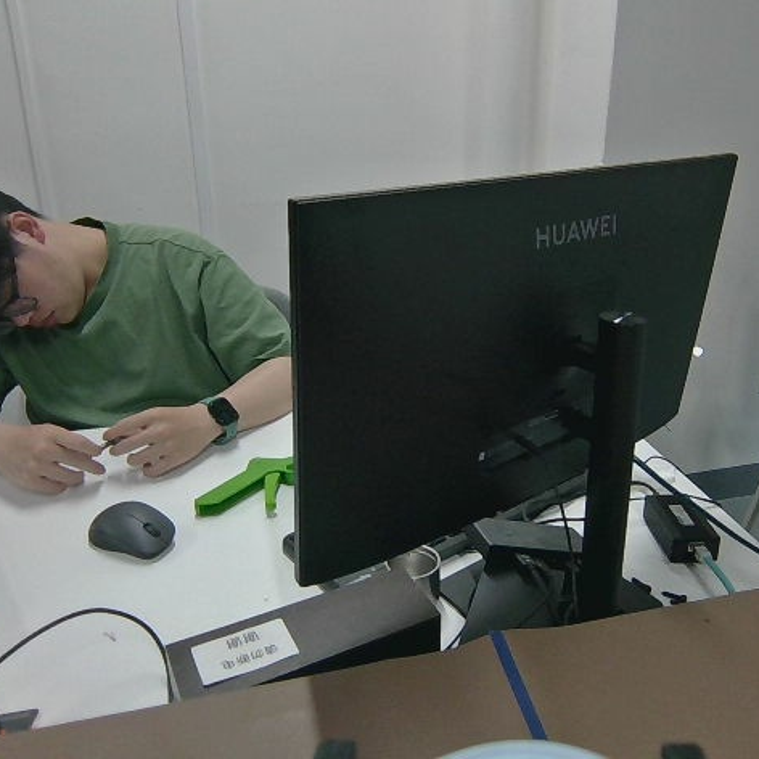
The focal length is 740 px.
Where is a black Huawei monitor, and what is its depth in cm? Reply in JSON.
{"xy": [447, 301], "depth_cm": 57.1}
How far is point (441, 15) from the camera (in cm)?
221.7
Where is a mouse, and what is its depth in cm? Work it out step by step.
Location: (132, 529)
Edges: (95, 519), (173, 538)
Size in the image = √((173 - 95)² + (538 - 519)²) = 80 px
Physical size ≈ 9.5 cm
Distance = focal length × physical size / size in the image = 740 × 9.5 / 80 = 87.9 cm
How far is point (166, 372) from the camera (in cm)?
123.8
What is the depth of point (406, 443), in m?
0.602
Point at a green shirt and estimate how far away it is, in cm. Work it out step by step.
Location: (172, 325)
Edges: (32, 419), (231, 261)
Size in the image = √((231 - 32)² + (419 - 261)²) = 254 px
Physical size ≈ 42.1 cm
Distance = focal length × physical size / size in the image = 740 × 42.1 / 254 = 122.7 cm
